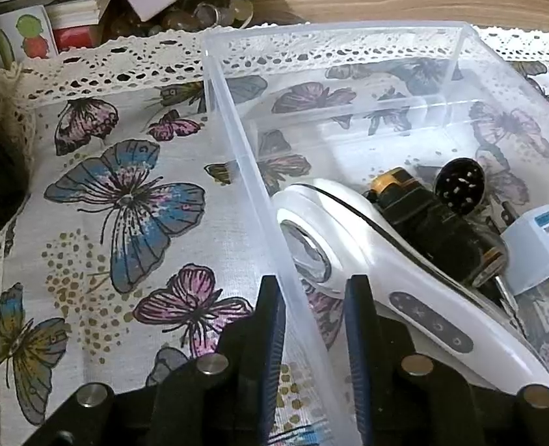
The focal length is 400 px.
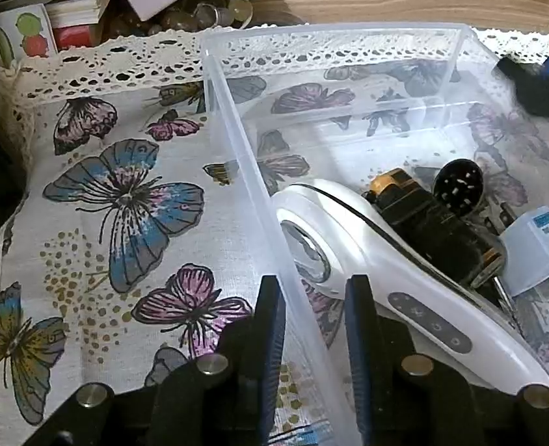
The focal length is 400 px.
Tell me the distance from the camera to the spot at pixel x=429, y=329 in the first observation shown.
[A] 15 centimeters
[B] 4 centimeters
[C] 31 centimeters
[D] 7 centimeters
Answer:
[A] 15 centimeters
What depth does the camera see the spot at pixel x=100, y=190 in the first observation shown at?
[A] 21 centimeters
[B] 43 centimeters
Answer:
[A] 21 centimeters
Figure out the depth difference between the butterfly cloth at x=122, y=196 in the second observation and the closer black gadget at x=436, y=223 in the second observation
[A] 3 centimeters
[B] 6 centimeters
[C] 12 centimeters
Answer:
[A] 3 centimeters
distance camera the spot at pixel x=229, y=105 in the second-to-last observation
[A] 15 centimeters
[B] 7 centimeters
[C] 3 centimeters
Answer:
[A] 15 centimeters
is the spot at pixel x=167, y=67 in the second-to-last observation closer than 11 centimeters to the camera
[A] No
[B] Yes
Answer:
[A] No
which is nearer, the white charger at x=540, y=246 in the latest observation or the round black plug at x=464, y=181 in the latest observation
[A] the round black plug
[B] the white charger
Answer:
[B] the white charger
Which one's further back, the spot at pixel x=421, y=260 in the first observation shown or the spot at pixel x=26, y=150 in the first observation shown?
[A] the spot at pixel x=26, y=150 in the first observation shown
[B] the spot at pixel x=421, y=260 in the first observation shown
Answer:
[A] the spot at pixel x=26, y=150 in the first observation shown
